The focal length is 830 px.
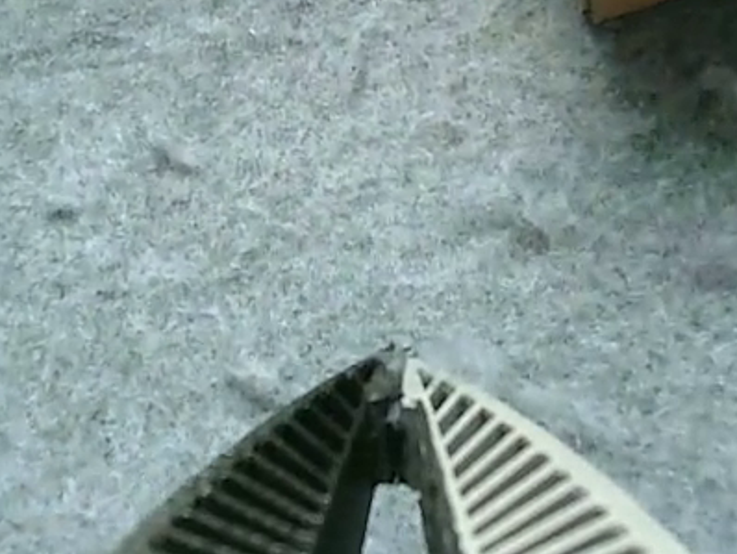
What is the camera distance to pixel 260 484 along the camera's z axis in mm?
101

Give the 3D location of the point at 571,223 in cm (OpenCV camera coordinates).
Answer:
(3.8, -1.0, 15.6)

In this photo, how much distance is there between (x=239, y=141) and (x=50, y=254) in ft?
0.166

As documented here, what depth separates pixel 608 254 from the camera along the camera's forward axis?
152 millimetres

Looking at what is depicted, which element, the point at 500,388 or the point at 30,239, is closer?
the point at 500,388

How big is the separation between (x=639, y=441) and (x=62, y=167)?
14.3 cm

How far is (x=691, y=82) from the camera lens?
0.154 m

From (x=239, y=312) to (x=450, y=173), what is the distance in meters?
0.052

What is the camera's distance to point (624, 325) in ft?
0.486

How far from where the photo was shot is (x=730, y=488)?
5.37 inches

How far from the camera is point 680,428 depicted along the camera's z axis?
0.463 feet

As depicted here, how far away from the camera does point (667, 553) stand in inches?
3.36

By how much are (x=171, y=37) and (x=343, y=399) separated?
0.117 metres

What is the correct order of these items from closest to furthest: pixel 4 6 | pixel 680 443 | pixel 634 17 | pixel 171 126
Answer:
1. pixel 680 443
2. pixel 634 17
3. pixel 171 126
4. pixel 4 6

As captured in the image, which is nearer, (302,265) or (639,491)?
(639,491)

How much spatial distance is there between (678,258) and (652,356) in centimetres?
1.9

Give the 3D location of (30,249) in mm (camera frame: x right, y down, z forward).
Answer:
(-77, -7, 199)

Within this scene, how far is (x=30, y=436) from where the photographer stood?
187 mm

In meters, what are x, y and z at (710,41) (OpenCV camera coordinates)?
(0.065, -0.045, 0.154)

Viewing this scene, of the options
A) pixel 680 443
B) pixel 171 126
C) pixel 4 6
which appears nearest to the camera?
pixel 680 443

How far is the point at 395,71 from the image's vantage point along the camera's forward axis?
17.7cm

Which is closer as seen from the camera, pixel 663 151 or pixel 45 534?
pixel 663 151

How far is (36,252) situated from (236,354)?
2.29 inches
